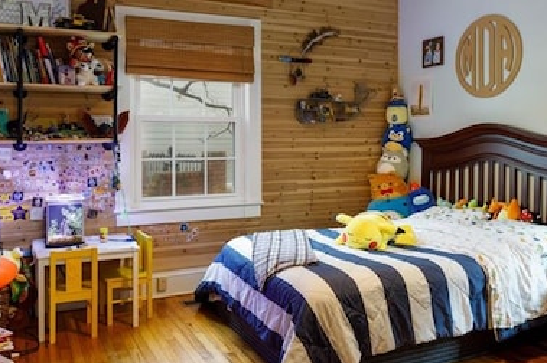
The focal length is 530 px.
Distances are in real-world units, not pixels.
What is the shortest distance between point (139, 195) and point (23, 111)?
99 cm

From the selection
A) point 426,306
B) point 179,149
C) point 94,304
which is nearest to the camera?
point 426,306

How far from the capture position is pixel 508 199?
3.88m

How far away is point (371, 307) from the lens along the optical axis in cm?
263

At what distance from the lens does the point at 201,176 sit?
4302 millimetres

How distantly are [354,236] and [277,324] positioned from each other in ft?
2.75

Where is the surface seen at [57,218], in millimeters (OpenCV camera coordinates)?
(-1439, 240, 3568)

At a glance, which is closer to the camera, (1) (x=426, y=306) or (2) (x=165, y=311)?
(1) (x=426, y=306)

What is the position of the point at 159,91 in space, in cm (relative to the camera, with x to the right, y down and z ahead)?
(-88, -70, 409)

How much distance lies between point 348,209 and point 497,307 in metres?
2.09

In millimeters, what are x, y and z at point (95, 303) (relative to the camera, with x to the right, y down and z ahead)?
(-1104, 754, 3373)

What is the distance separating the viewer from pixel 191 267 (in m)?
4.24

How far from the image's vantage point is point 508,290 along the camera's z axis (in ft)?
9.72

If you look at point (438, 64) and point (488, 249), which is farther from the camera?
point (438, 64)

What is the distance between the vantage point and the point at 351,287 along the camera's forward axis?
264 centimetres

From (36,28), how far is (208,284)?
2.03 m

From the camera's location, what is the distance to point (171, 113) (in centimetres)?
414

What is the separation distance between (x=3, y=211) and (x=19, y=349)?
0.94 metres

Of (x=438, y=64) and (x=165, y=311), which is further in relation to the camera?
(x=438, y=64)

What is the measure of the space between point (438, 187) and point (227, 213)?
1.80 meters

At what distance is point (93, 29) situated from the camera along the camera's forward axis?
11.7 feet

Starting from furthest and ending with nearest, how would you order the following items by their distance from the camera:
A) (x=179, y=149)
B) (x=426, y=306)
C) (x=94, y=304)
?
(x=179, y=149), (x=94, y=304), (x=426, y=306)

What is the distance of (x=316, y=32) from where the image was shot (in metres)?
4.56
